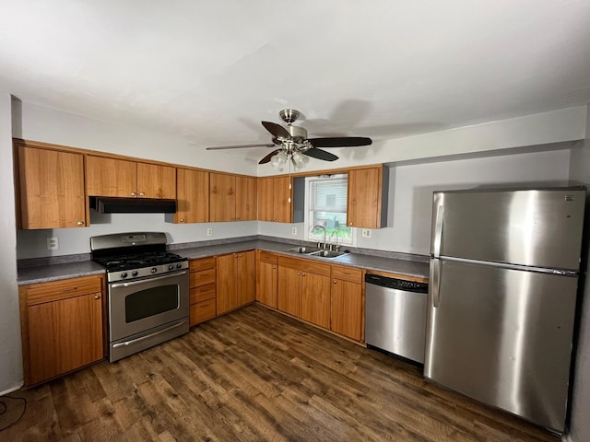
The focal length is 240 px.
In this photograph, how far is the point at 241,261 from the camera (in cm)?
366

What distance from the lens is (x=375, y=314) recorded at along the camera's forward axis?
264 centimetres

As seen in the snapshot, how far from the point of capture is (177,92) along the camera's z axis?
1835mm

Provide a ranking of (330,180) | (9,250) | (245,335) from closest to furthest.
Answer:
(9,250)
(245,335)
(330,180)

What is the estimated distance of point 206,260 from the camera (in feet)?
10.6

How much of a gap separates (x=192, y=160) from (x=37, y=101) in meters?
1.51

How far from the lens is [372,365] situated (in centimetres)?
247

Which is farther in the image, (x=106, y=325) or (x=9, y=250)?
(x=106, y=325)

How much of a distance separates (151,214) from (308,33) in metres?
2.92

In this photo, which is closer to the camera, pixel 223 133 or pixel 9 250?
pixel 9 250

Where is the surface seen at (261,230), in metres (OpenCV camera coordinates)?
(-0.65, 0.19, 4.68)

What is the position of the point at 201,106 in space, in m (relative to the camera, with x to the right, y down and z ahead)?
(-0.80, -0.98, 2.08)

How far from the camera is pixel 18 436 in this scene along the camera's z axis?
1.64 m

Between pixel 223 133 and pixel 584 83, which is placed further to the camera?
pixel 223 133

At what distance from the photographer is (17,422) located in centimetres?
175

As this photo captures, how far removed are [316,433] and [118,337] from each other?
206 cm

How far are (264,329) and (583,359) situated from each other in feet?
9.22

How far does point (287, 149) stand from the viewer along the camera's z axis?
1973mm

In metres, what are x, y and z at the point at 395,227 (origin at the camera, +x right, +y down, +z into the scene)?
(1.29, 0.09, 3.11)

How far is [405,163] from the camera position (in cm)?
293

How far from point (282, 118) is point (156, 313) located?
2461 millimetres

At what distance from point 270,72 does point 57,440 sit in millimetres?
2803

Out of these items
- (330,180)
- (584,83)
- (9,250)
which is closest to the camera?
(584,83)
